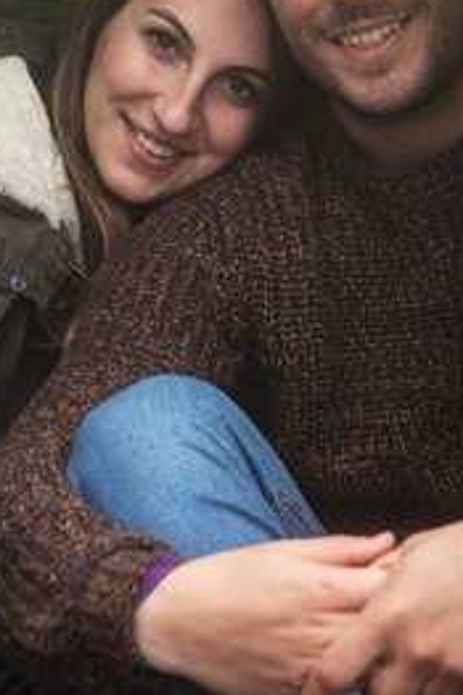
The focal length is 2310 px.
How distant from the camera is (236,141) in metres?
1.82

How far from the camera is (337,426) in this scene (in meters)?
1.74

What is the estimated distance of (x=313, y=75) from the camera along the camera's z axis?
1.73 meters

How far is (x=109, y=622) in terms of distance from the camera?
1395 millimetres

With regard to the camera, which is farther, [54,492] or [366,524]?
[366,524]

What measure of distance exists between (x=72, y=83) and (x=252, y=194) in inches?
7.5

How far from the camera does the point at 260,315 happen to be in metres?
1.71

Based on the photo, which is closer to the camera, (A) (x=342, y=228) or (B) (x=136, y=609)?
(B) (x=136, y=609)

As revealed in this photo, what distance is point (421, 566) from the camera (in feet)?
4.45

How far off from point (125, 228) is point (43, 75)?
0.17 meters

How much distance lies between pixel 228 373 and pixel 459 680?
0.39m

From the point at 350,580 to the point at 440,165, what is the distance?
0.46m

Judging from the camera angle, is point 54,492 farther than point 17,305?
No

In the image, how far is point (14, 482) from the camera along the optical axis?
1494mm

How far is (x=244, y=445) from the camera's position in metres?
1.58

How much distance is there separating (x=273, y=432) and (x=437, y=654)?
0.44m

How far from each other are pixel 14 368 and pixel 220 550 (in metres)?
0.37

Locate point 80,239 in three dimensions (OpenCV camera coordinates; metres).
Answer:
(-0.12, -0.08, 1.79)

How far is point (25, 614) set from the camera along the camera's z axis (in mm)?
1431

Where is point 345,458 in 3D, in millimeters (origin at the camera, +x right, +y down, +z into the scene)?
(85, 83, 1743)

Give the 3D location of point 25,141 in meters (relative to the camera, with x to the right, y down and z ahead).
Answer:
(-0.16, -0.16, 1.77)
